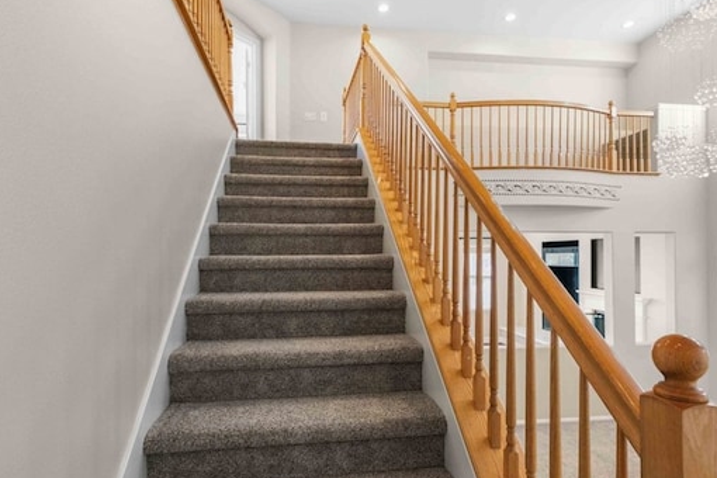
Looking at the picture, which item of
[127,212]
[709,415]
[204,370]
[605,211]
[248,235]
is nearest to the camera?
[709,415]

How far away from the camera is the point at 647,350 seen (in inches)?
218

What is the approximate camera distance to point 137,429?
1.15 meters

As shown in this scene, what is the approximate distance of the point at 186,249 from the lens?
177 cm

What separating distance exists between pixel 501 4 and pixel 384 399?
6.24 m

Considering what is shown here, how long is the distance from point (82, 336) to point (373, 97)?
2633mm

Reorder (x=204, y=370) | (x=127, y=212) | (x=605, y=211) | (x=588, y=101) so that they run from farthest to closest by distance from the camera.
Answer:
(x=588, y=101)
(x=605, y=211)
(x=204, y=370)
(x=127, y=212)

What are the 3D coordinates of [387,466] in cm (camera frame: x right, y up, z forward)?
(9, -74, 130)

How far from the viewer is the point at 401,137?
2194 millimetres

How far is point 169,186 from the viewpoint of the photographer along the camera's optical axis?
1.53m

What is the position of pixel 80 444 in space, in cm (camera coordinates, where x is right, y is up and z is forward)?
(-62, -46, 86)

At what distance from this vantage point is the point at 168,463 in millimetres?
1190

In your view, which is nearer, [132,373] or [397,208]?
[132,373]

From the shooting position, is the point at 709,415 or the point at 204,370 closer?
the point at 709,415

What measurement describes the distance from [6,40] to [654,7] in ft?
25.5

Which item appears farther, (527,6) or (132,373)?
(527,6)

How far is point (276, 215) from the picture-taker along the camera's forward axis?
7.97ft

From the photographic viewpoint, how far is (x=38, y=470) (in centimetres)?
72

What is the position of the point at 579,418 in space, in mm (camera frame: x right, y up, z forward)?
(454, -370, 849)

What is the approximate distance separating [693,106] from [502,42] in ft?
9.19

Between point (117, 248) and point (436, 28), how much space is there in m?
6.77

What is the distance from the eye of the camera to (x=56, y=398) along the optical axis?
77 centimetres

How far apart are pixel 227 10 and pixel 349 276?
4.68m
